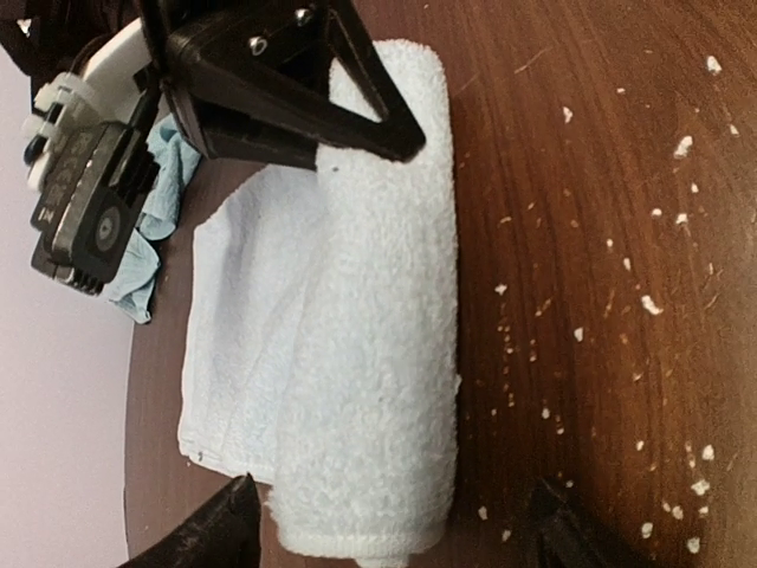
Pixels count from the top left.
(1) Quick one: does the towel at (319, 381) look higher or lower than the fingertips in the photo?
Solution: Higher
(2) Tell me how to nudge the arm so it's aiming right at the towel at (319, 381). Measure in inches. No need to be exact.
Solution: Left by 1 inch, then up by 1 inch
